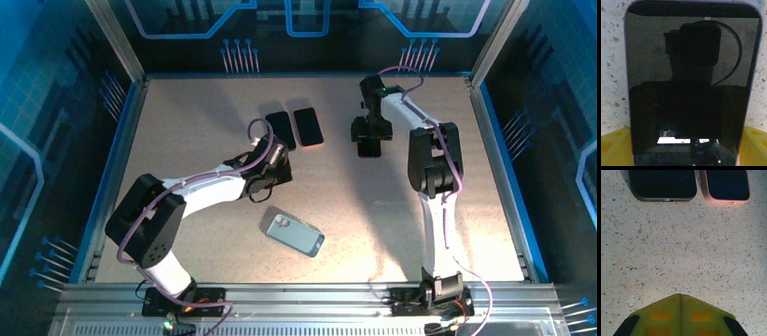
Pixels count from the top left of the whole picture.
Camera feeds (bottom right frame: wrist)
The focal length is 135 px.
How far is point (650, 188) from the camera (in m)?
0.138
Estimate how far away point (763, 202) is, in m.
0.214
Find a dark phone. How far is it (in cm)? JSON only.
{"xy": [662, 184], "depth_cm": 14.3}
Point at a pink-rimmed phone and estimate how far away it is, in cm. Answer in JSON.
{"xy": [727, 184], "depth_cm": 17.6}
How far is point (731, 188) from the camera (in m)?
0.178
